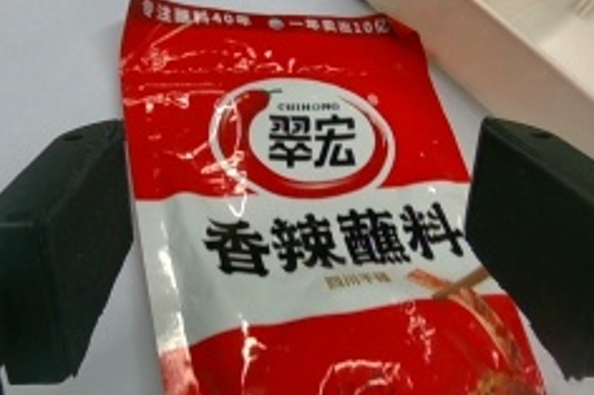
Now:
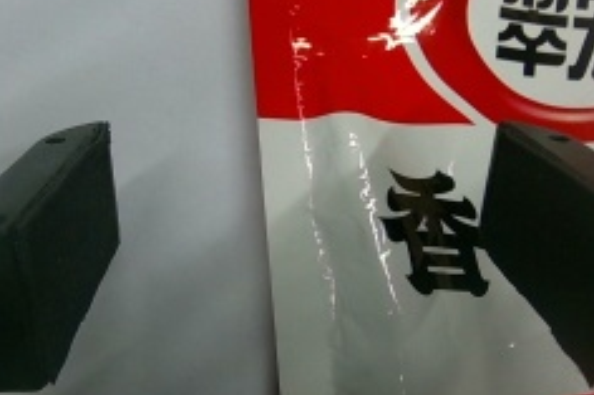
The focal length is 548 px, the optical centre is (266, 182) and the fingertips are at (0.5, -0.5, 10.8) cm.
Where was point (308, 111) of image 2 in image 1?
[162, 194]
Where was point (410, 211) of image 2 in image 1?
[221, 237]
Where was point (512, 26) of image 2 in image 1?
[277, 143]
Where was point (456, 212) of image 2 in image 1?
[250, 238]
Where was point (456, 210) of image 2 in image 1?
[250, 237]
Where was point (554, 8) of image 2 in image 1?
[302, 132]
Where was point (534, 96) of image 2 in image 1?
[295, 178]
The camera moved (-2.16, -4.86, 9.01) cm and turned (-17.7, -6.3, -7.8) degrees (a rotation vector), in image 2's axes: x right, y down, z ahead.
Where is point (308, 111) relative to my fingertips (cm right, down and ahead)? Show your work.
Match in image 1: (162, 194)
Lens distortion: small
Corrected for the turn = (162, 194) rotated by (17.7, 6.3, 7.8) degrees = (232, 11)
Disparity in y = 11 - 111 = -100 px
Pixels from centre = 11 - 182 = -171 px
Depth = (focal length * move down - pixels from centre * move ahead) / disparity = (548 * (-4.86) - (-171) * 9.01) / (-100) = (-2663.28 - (-1540.71)) / (-100) = -1122.57 / (-100) = 11.2 cm
Right of the camera = (x - centre x) * depth / focal length = (308 - 266) * 11.2 / 548 = 0.9 cm
Down from the camera = (y - centre y) * depth / focal length = (111 - 182) * 11.2 / 548 = -1.5 cm
From the fingertips = (right, down, depth) - fingertips = (0.9, -1.5, 11.2) - (0.5, -0.5, 10.8) = (0.4, -1.0, 0.4) cm
Between the fingers? maybe
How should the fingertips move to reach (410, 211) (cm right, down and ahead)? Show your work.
Match in image 1: (221, 237)
Lens distortion: small
Corrected for the turn = (221, 237) rotated by (17.7, 6.3, 7.8) degrees = (286, 64)
Disparity in y = 64 - 211 = -147 px
Pixels from centre = 64 - 182 = -118 px
Depth = (focal length * move down - pixels from centre * move ahead) / disparity = (548 * (-4.86) - (-118) * 9.01) / (-147) = (-2663.28 - (-1063.18)) / (-147) = -1600.1 / (-147) = 10.9 cm
Right of the camera = (x - centre x) * depth / focal length = (410 - 266) * 10.9 / 548 = 2.9 cm
Down from the camera = (y - centre y) * depth / focal length = (211 - 182) * 10.9 / 548 = 0.6 cm
From the fingertips = (right, down, depth) - fingertips = (2.9, 0.6, 10.9) - (0.5, -0.5, 10.8) = (2.4, 1.1, 0.1) cm
Between the fingers? maybe
